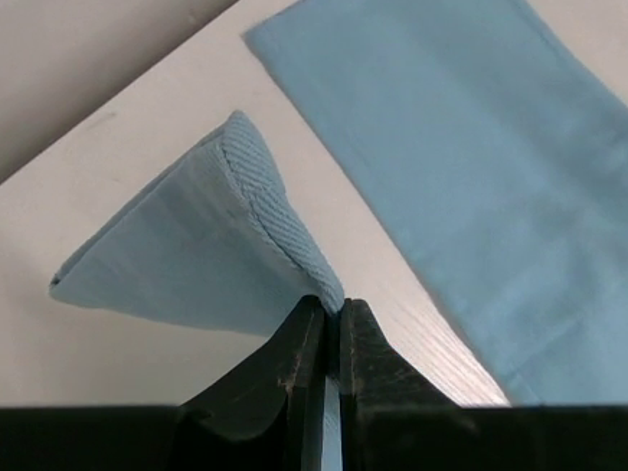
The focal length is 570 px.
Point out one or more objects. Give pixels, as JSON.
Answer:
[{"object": "raised cuff", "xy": [203, 254]}]

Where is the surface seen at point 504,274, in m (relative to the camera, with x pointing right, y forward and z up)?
(0.141, 0.406, -0.029)

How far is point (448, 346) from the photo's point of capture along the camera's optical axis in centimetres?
39.7

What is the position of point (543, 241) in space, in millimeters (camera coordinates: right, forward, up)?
(174, 415, -4)

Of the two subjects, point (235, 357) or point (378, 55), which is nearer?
point (235, 357)

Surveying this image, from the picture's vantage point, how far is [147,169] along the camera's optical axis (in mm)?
397

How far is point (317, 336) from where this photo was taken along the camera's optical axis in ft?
0.373

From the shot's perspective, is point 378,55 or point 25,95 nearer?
point 25,95

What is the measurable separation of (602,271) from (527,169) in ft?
0.315

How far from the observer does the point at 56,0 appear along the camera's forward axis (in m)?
0.327

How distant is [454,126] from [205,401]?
386 mm

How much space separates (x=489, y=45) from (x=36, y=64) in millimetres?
329

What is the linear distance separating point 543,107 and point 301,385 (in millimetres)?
423

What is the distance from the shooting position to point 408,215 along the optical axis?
0.411 meters

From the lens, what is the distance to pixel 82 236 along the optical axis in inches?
15.07

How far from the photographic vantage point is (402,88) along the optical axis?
0.432 meters

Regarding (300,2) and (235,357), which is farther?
(300,2)

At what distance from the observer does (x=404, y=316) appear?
39.8 cm
